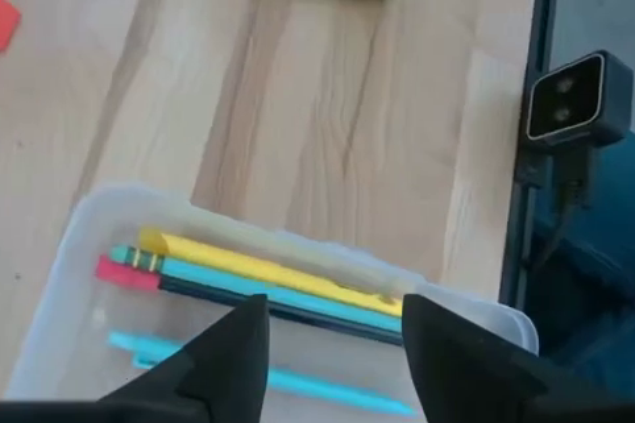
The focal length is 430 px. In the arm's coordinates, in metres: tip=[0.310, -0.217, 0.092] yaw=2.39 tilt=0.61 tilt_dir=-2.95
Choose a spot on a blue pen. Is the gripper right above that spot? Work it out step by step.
Blue pen: at (152, 348)
Spot straight below the gripper: (243, 308)
Error right in the image ≈ -0.040 m
Error up in the image ≈ -0.016 m
Image right, in the arm's axes = (cos(yaw), sin(yaw)) = (cos(2.39), sin(2.39)) = (-0.731, 0.683)
Image up, in the arm's axes = (-sin(yaw), cos(yaw)) = (-0.683, -0.731)
Move = error right · image right + error up · image up = -0.040 · (-0.731, 0.683) + (-0.016) · (-0.683, -0.731) = (0.040, -0.016) m
Goal = tip + move = (0.310, -0.217) + (0.040, -0.016) = (0.350, -0.233) m
Length of the move = √(0.040² + (-0.016)²) = 0.043 m
Lined up (within 0.02 m)? 0.043 ≥ 0.02, so no
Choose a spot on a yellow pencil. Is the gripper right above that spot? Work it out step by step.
Yellow pencil: at (160, 243)
Spot straight below the gripper: (243, 308)
Error right in the image ≈ -0.039 m
Error up in the image ≈ 0.028 m
Image right, in the arm's axes = (cos(yaw), sin(yaw)) = (cos(2.39), sin(2.39)) = (-0.731, 0.683)
Image up, in the arm's axes = (-sin(yaw), cos(yaw)) = (-0.683, -0.731)
Move = error right · image right + error up · image up = -0.039 · (-0.731, 0.683) + 0.028 · (-0.683, -0.731) = (0.009, -0.047) m
Goal = tip + move = (0.310, -0.217) + (0.009, -0.047) = (0.319, -0.264) m
Length of the move = √(0.009² + (-0.047)²) = 0.048 m
Lined up (within 0.02 m)? 0.048 ≥ 0.02, so no
